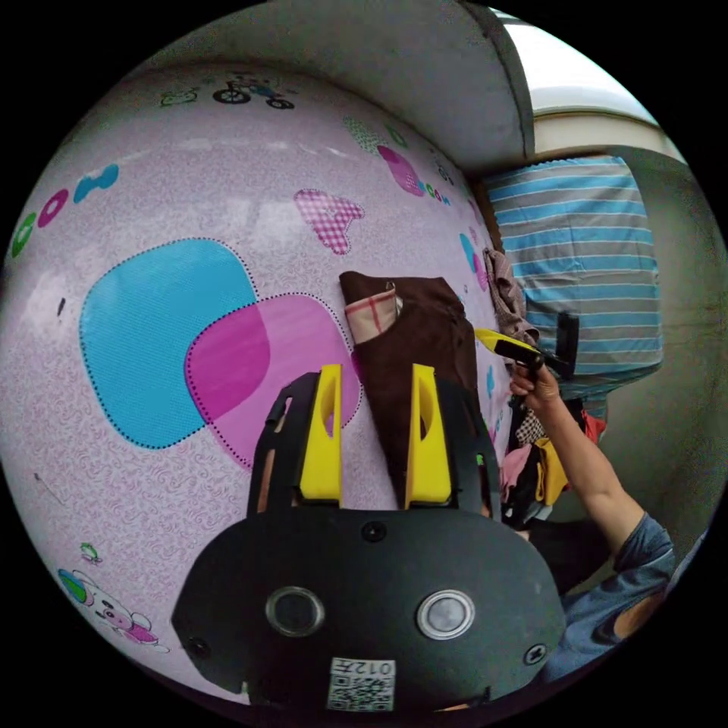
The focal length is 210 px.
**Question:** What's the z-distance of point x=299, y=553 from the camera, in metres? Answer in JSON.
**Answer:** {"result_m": 0.04}

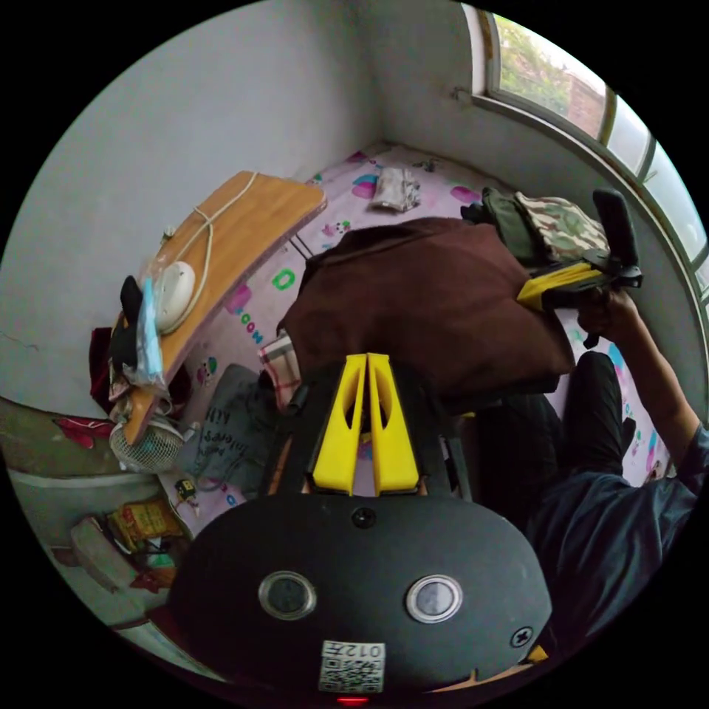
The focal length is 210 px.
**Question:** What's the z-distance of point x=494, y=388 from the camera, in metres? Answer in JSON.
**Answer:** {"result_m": 0.20}

